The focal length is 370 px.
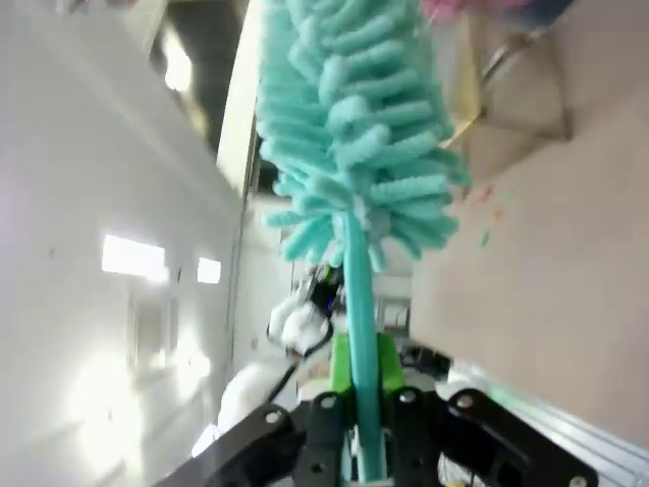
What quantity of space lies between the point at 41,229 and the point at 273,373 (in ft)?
5.598

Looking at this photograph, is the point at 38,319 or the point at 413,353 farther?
the point at 413,353

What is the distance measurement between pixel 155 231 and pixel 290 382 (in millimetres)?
2632

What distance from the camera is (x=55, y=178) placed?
182.7cm

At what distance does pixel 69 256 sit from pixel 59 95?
103.9 cm

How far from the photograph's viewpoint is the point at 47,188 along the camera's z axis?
5.772ft

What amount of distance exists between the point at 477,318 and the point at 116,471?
297.0 cm

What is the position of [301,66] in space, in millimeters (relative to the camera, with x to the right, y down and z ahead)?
(-9, -69, 133)

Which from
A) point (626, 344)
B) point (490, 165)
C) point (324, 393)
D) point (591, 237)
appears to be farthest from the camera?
point (490, 165)

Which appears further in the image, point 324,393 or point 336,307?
point 336,307

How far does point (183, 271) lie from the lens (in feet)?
12.410

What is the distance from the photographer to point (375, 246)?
13.1cm

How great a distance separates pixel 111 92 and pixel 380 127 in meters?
2.954

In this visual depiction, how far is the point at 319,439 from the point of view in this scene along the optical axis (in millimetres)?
85

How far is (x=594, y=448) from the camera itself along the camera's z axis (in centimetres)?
32.1

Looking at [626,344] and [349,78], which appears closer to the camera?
[349,78]

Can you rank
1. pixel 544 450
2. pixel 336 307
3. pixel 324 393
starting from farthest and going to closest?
1. pixel 336 307
2. pixel 324 393
3. pixel 544 450

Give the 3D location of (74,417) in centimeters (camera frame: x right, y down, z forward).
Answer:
(-165.8, 114.8, 187.3)

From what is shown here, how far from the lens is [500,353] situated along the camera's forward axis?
61.7 cm

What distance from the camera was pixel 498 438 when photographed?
0.078m

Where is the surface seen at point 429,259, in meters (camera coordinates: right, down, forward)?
(0.314, 0.046, 1.080)

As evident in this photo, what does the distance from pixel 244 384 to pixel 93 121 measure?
2.204 metres

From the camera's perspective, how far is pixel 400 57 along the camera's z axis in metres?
0.126
